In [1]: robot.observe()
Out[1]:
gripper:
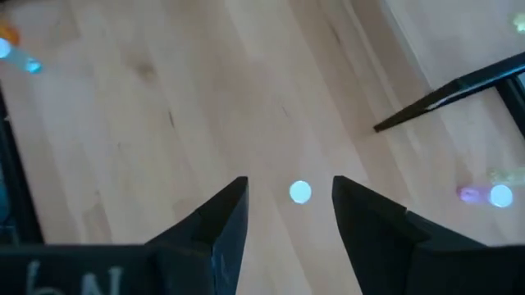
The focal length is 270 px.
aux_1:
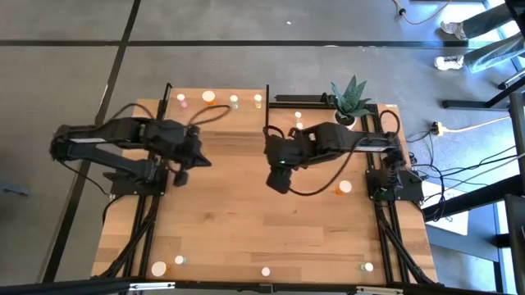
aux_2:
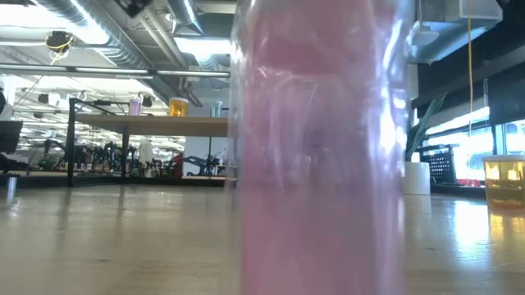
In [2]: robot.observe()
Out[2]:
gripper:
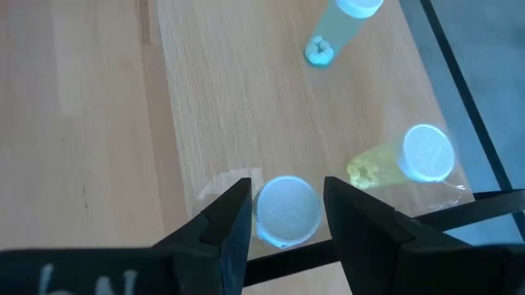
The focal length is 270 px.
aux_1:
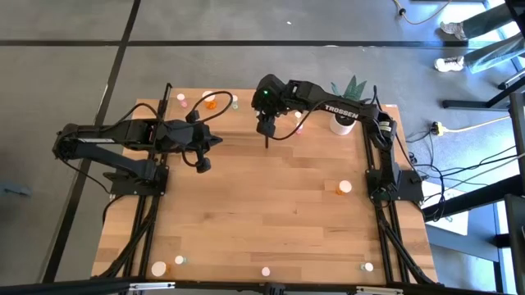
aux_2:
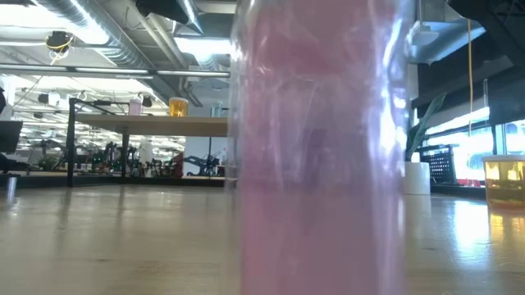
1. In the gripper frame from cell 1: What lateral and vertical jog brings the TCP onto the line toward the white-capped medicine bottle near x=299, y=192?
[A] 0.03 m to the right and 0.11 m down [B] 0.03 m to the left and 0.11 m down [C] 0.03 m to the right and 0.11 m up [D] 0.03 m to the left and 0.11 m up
[A] 0.03 m to the right and 0.11 m down
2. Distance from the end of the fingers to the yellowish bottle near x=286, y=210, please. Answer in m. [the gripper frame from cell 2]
0.01 m
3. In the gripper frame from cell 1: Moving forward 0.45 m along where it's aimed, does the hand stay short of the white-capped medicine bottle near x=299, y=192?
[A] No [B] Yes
[A] No
